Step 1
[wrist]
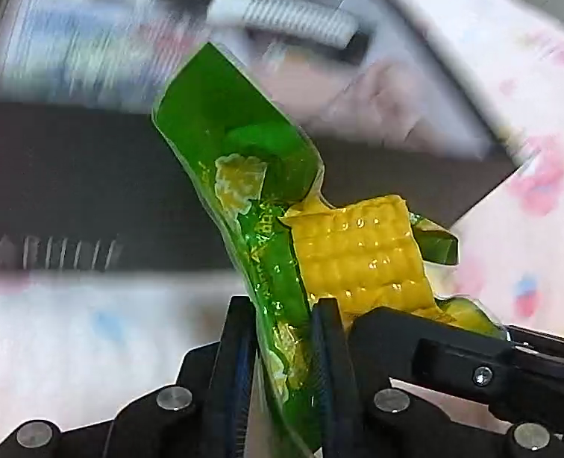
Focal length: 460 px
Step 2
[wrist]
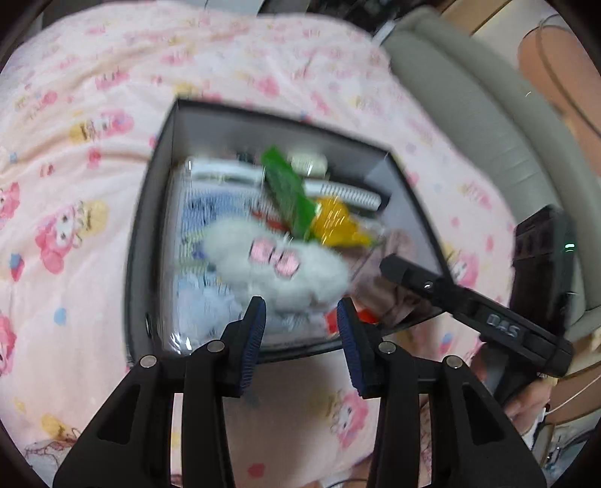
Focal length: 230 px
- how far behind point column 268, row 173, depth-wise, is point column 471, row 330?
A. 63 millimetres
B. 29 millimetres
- A
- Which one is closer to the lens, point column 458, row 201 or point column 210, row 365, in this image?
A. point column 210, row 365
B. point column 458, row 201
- A
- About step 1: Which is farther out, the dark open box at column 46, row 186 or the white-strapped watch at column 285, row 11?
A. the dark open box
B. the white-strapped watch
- B
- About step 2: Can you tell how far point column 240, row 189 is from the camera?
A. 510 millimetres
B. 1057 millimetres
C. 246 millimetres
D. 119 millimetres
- C
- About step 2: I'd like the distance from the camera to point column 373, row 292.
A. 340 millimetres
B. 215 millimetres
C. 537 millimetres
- B
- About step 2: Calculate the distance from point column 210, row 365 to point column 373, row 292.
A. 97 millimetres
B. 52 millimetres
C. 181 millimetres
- C
